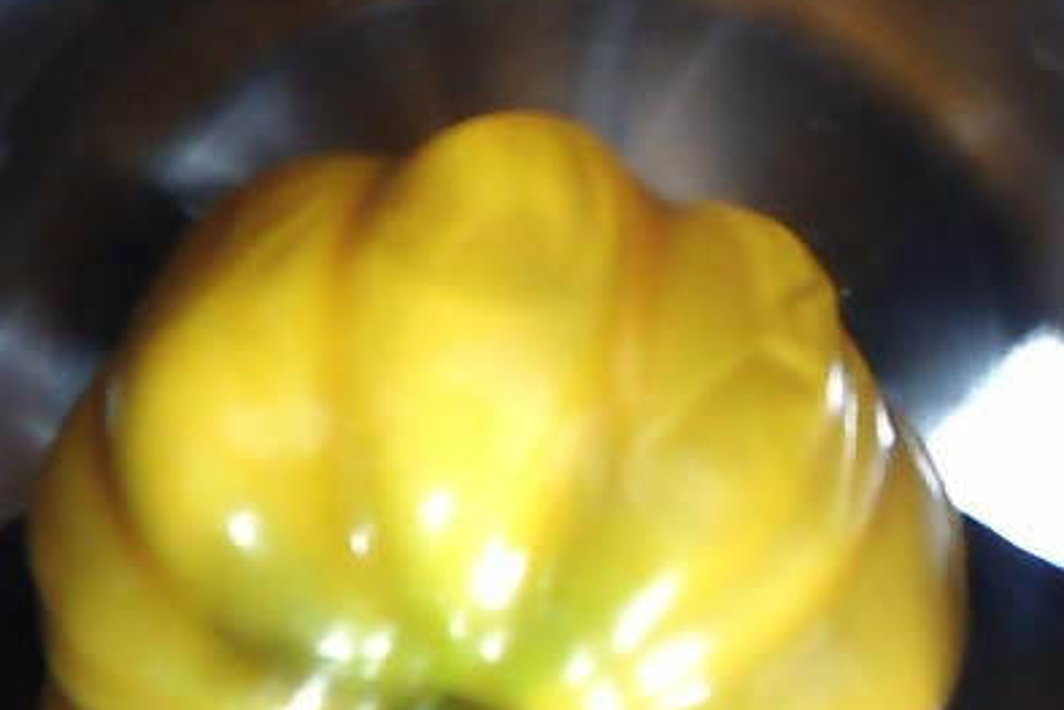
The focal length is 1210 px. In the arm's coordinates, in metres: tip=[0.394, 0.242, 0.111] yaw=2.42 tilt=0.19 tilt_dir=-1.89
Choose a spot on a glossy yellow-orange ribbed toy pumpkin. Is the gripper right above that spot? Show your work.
Glossy yellow-orange ribbed toy pumpkin: at (500, 516)
Where the gripper would land: (503, 532)
Gap right in the image ≈ 0.002 m
Gap up in the image ≈ 0.022 m
Image right, in the arm's axes = (cos(yaw), sin(yaw)) = (cos(2.42), sin(2.42)) = (-0.751, 0.661)
Image up, in the arm's axes = (-sin(yaw), cos(yaw)) = (-0.661, -0.751)
Move = gap right × image right + gap up × image up = 0.002 × (-0.751, 0.661) + 0.022 × (-0.661, -0.751) = (-0.016, -0.015) m
New position = tip + move = (0.394, 0.242) + (-0.016, -0.015) = (0.378, 0.227) m
Distance to move = √((-0.016)² + (-0.015)²) = 0.022 m
Lined up (within 0.02 m)? 0.022 ≥ 0.02, so no
